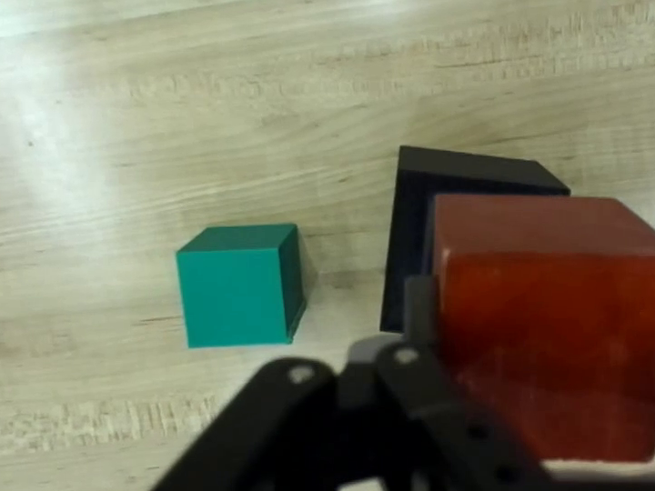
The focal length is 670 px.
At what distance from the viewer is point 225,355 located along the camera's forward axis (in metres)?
0.356

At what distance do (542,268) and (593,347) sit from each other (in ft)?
0.069

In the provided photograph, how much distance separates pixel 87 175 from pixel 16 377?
4.65 inches

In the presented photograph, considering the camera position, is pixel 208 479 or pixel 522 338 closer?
pixel 208 479

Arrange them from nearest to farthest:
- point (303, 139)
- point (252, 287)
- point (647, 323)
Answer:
point (647, 323)
point (252, 287)
point (303, 139)

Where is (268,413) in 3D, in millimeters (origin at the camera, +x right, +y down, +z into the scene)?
(-9, 26, 106)

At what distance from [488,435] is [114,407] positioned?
0.317 m

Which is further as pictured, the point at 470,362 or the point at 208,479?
the point at 470,362

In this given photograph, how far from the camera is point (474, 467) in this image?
0.085 metres

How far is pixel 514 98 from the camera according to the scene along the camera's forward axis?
30.0cm

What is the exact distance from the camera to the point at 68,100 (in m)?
0.330

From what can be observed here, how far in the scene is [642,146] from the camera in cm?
29.7

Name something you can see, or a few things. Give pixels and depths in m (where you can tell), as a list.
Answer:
- crisp-edged green cube (234, 298): 0.295 m
- matte black block (476, 166)
- smooth red block (559, 326): 0.136 m

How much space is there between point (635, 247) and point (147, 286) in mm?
266

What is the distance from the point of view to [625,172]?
0.988 feet

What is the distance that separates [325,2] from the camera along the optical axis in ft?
0.989

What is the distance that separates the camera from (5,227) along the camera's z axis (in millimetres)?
351

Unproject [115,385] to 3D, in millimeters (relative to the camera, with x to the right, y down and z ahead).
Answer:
(-110, 74, 369)
